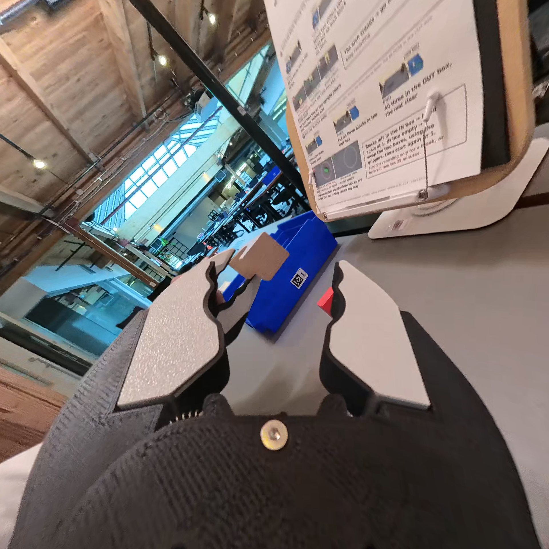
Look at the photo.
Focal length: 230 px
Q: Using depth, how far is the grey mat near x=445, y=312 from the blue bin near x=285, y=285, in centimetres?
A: 29.6 centimetres or so.
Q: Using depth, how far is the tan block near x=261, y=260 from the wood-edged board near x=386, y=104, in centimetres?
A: 24.5 centimetres or so.
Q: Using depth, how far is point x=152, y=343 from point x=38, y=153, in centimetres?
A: 508.1 centimetres or so.
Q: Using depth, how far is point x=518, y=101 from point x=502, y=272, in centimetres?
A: 15.4 centimetres or so.
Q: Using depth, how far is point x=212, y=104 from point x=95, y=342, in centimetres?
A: 550.1 centimetres or so.
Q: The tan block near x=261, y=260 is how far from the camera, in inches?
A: Around 7.2 inches.
